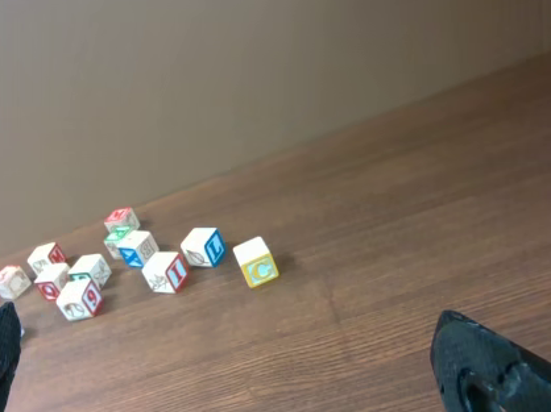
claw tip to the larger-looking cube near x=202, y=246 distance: 0.342m.
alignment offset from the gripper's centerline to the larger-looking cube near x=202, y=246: 0.027m to the left / 0.176m down.
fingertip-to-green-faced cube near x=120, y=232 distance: 0.449m.
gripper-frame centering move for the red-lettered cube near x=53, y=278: 0.200m to the left / 0.239m down.
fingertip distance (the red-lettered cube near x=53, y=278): 0.447m.
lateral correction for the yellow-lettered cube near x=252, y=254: Right.
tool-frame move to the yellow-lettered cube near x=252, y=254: 0.021m to the right / 0.156m down / 0.250m forward.
